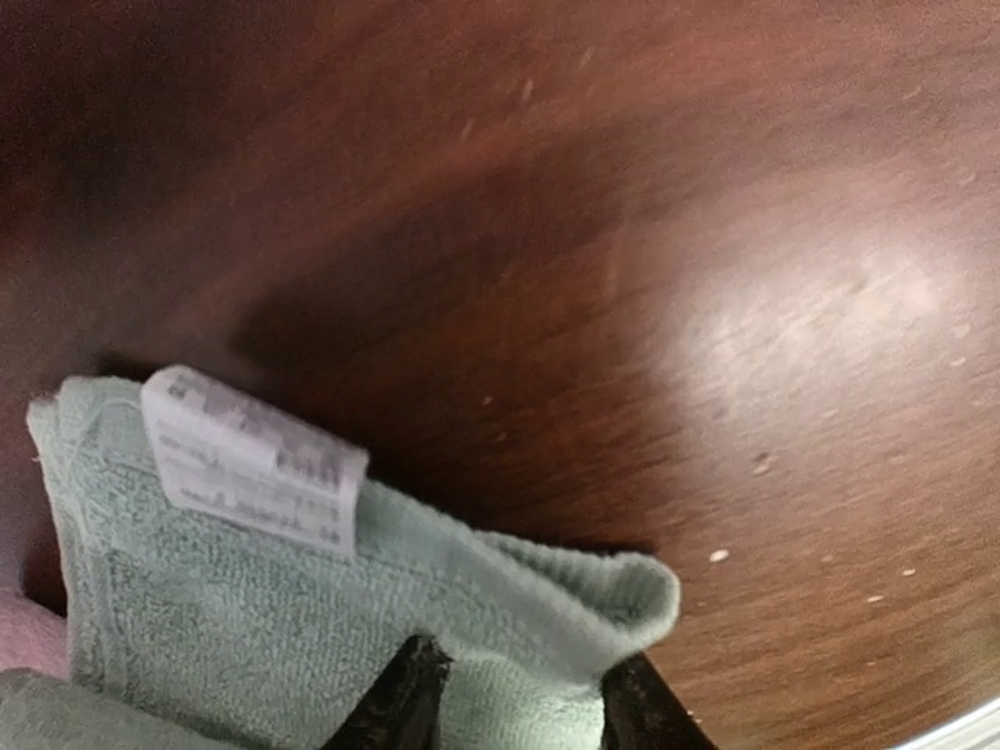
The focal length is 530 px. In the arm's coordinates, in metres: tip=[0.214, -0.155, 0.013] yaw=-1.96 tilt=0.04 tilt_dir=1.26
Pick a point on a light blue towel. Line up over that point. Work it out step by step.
Light blue towel: pixel (244, 636)
Where the gripper would land: (518, 663)
Gap right in the image ~ -0.057 m
Gap up in the image ~ 0.000 m
Image right, in the arm's axes = (cos(yaw), sin(yaw)) = (cos(-1.96), sin(-1.96)) = (-0.379, -0.925)
Image up, in the arm's axes = (-sin(yaw), cos(yaw)) = (0.925, -0.379)
Move = gap right * image right + gap up * image up = -0.057 * (-0.379, -0.925) + 0.000 * (0.925, -0.379) = (0.022, 0.053) m
Goal = tip + move = (0.214, -0.155) + (0.022, 0.053) = (0.236, -0.102) m
Length of the move = sqrt(0.022**2 + 0.053**2) = 0.057 m
Lined up before moving (within 0.02 m)? 0.057 >= 0.02, so no
